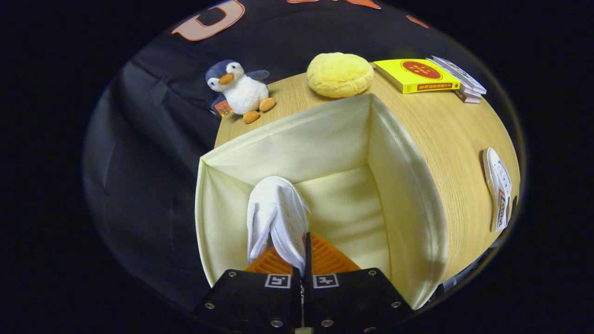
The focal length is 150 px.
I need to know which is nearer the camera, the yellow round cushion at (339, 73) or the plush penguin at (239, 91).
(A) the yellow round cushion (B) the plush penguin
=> A
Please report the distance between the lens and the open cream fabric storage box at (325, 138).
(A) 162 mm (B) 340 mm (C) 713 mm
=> A
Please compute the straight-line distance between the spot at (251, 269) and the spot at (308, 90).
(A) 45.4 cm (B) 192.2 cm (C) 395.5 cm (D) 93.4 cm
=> A
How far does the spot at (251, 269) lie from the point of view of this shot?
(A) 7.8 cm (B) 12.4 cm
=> A
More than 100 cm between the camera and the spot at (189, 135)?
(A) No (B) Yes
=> A
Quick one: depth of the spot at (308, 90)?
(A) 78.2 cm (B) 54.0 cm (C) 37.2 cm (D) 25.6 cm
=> C
